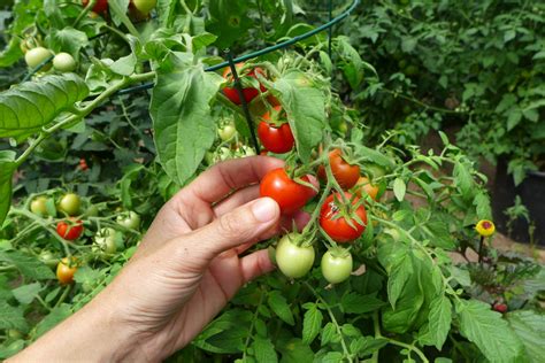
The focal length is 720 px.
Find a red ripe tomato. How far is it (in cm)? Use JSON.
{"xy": [285, 191], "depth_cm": 53.4}
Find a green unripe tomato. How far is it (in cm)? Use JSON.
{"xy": [293, 257], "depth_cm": 54.3}
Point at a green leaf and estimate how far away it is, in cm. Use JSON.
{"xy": [183, 118], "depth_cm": 48.6}
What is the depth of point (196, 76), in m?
0.489
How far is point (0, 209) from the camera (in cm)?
50.1
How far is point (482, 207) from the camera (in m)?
0.627
